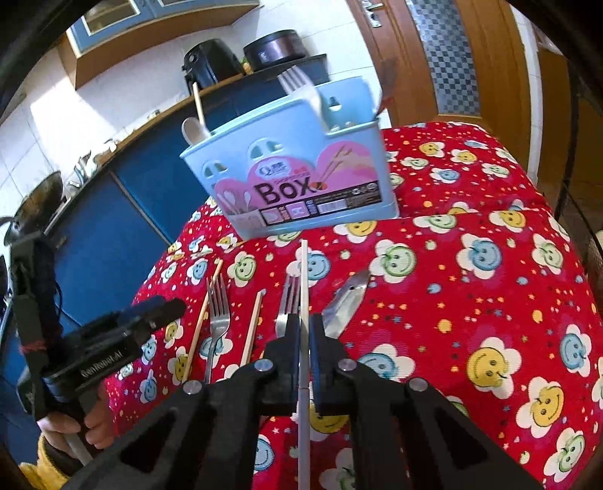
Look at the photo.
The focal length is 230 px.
1. which is deeper pixel [338, 327] or pixel [312, 296]
Answer in a sentence.
When pixel [338, 327] and pixel [312, 296] are compared by camera distance, the farther is pixel [312, 296].
2. Estimate the distance from the camera to pixel [489, 177]. Answer in a sentence.
From where the picture was taken, pixel [489, 177] is about 192 mm away.
3. is pixel [275, 255] nearer to camera compared to pixel [250, 334]
No
4. Say the depth of pixel [441, 307]. Answer in a sentence.
Along the camera's viewing axis, pixel [441, 307] is 135 mm out.
5. How far off is pixel [275, 255] from pixel [489, 177]? Answer in a sentence.
Between pixel [489, 177] and pixel [275, 255], the distance is 265 mm.
6. Could you check if pixel [328, 412] is closer to the camera than 33 mm?
No
